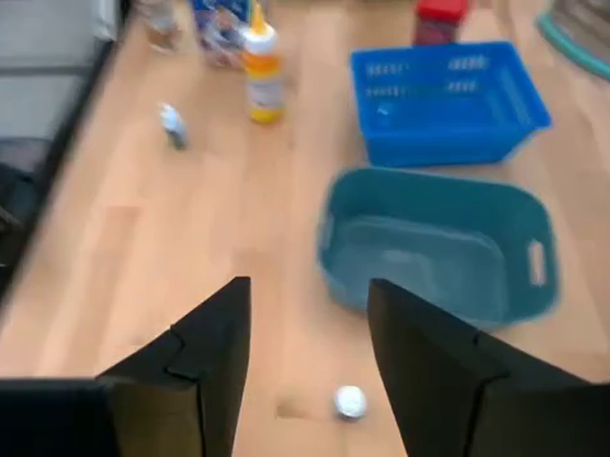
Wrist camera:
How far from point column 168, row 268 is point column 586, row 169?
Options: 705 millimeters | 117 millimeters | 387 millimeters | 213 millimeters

387 millimeters

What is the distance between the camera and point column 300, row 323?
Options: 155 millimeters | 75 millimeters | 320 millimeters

320 millimeters

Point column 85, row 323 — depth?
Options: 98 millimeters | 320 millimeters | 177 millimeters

320 millimeters

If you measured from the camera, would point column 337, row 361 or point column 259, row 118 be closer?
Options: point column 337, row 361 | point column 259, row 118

point column 337, row 361

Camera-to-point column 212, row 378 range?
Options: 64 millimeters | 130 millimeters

64 millimeters

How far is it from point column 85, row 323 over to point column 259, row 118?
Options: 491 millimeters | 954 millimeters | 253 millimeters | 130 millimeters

253 millimeters

